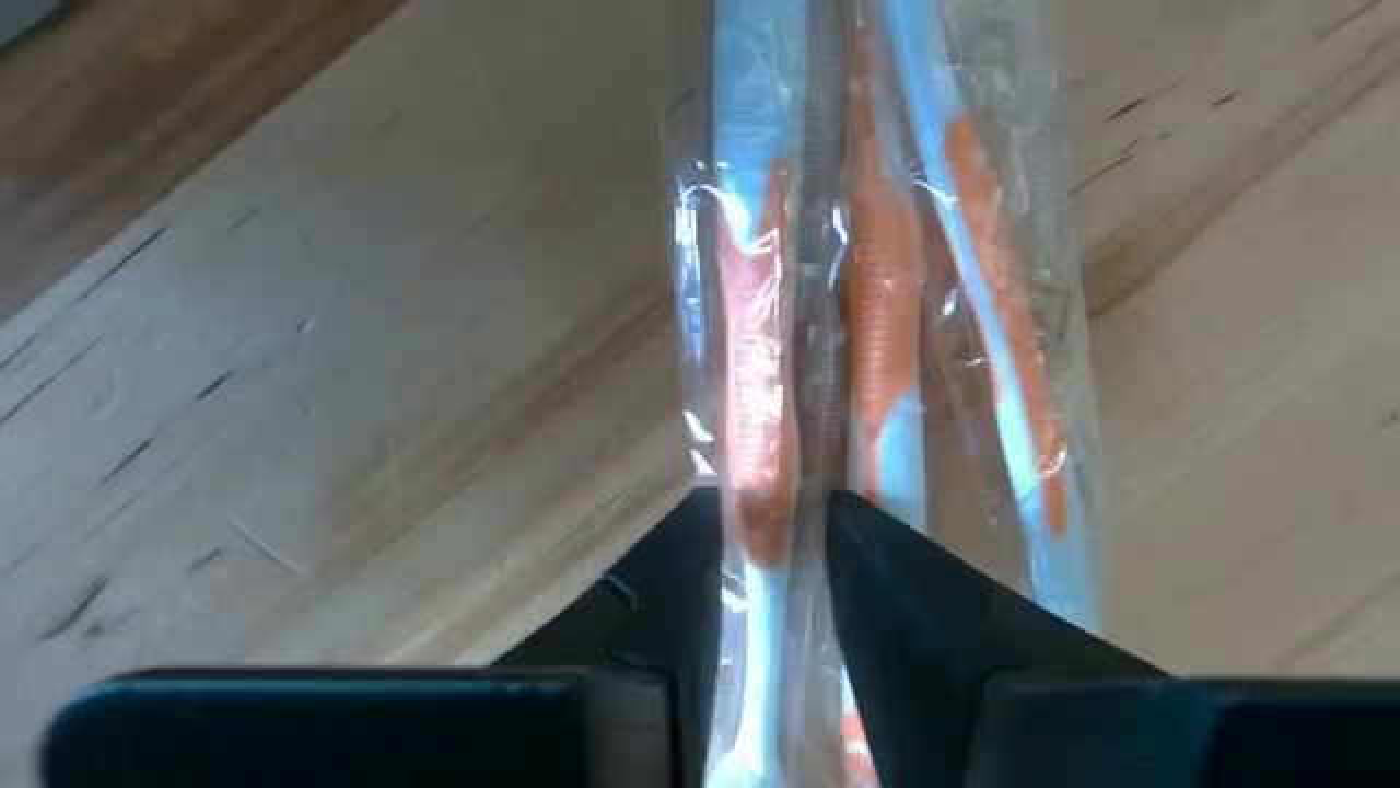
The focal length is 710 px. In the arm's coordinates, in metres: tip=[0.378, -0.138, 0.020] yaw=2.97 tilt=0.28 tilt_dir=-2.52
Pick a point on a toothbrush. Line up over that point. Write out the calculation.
Toothbrush: pixel (965, 189)
Going straight down, the gripper lands at: (770, 523)
Gap right in the image ~ 0.026 m
Gap up in the image ~ 0.049 m
Image right, in the arm's axes = (cos(yaw), sin(yaw)) = (cos(2.97), sin(2.97)) = (-0.985, 0.171)
Image up, in the arm's axes = (-sin(yaw), cos(yaw)) = (-0.171, -0.985)
Move = gap right * image right + gap up * image up = 0.026 * (-0.985, 0.171) + 0.049 * (-0.171, -0.985) = (-0.034, -0.044) m
Goal = tip + move = (0.378, -0.138) + (-0.034, -0.044) = (0.344, -0.182) m
Length of the move = sqrt((-0.034)**2 + (-0.044)**2) = 0.056 m
Lined up before the move (within 0.02 m)? 0.056 >= 0.02, so no
